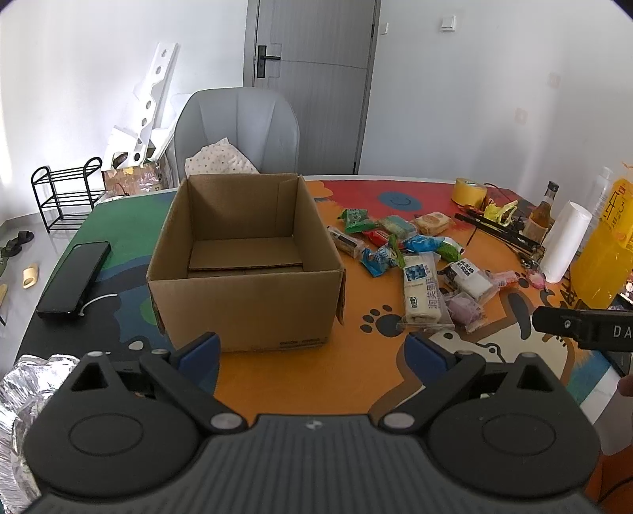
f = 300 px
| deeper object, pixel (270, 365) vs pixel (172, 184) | pixel (172, 184) |
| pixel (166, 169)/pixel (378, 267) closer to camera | pixel (378, 267) |
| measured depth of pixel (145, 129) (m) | 1.50 |
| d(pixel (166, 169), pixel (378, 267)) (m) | 1.76 |
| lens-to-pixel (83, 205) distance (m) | 1.72 |
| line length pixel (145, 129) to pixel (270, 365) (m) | 1.86 |
